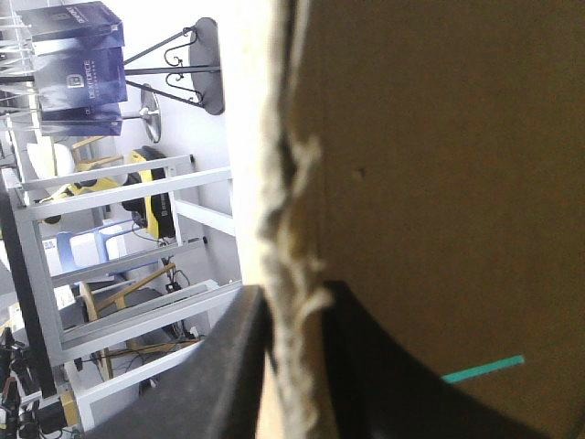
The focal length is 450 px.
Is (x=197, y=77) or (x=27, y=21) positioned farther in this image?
(x=197, y=77)

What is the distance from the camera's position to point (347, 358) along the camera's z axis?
0.275 feet

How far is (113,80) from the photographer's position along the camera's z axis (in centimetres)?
204.7

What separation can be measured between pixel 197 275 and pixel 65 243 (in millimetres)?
1110

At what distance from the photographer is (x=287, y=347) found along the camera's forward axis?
0.10m

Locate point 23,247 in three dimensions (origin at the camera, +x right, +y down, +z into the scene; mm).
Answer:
(-905, 171, 1554)

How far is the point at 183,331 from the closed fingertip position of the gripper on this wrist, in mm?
3340

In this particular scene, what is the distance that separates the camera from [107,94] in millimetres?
2067

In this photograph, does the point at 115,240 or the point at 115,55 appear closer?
the point at 115,55

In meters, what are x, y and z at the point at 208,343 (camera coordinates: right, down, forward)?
(-0.015, 0.028, 0.087)

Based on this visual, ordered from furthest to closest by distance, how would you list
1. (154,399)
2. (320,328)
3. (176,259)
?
1. (176,259)
2. (320,328)
3. (154,399)

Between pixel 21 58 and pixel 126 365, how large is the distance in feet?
6.02

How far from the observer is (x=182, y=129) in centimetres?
293.2

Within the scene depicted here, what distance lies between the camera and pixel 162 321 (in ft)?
6.18

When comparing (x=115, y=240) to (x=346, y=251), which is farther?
(x=115, y=240)

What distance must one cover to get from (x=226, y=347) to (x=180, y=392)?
1.5 cm

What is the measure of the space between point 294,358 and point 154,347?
120.56 inches

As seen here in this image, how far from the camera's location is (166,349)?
2.89m

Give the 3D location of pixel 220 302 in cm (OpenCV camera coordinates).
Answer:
(-31.0, 47.3, 203.7)

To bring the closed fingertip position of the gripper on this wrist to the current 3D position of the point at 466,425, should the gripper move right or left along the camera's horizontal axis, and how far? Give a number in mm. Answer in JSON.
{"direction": "right", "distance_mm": 21}

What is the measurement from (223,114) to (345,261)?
92.32 inches

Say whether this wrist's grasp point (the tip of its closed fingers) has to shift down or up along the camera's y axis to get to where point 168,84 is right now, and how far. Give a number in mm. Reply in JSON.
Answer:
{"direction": "up", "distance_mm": 684}

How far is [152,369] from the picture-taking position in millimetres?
1847

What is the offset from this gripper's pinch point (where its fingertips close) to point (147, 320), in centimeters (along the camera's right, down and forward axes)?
(-58.3, 47.4, 174.1)

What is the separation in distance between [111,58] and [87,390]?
4.483 feet

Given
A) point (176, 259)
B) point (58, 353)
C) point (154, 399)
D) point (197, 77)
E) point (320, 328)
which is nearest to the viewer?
point (154, 399)

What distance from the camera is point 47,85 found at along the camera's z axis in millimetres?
1907
